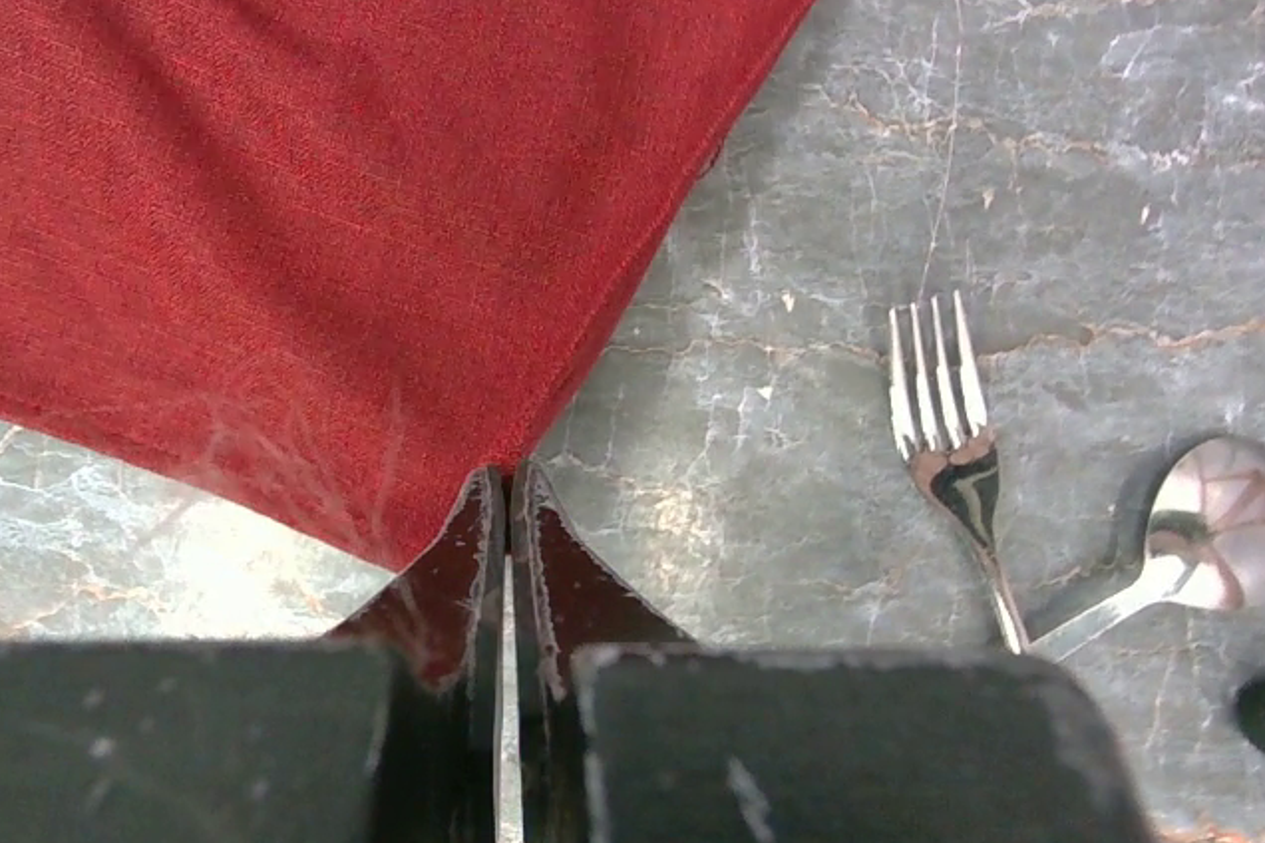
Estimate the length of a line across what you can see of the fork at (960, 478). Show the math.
True size ≈ 2.0 cm
Edge pixels: (917, 488), (996, 470)
Apparent size = √((996 - 917)² + (488 - 470)²) = 81 px
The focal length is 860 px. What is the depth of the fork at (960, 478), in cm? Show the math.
Distance = focal length · true size / apparent size = 860 · 2.0 / 81 = 21.2 cm
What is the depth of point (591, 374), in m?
0.224
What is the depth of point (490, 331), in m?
0.221
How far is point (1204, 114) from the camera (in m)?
0.218
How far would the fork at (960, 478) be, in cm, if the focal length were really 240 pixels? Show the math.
Distance = focal length · true size / apparent size = 240 · 2.0 / 81 = 5.9 cm
